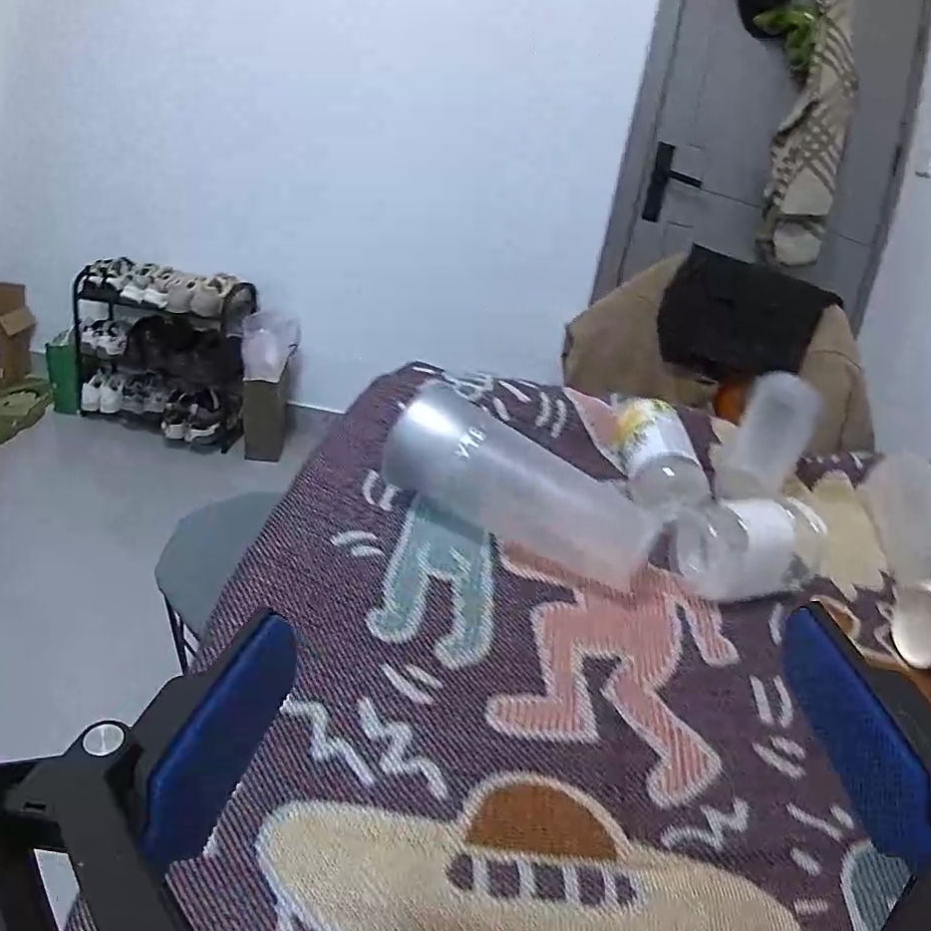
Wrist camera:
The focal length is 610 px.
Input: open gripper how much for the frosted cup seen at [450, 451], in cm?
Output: 6.8
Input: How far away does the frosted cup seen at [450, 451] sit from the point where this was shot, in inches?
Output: 16.0
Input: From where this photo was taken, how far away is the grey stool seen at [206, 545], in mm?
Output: 806
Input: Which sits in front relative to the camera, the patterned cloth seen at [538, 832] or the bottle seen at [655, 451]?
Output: patterned cloth
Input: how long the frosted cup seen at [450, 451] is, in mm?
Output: 188
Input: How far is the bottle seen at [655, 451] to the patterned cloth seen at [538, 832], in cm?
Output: 32.4
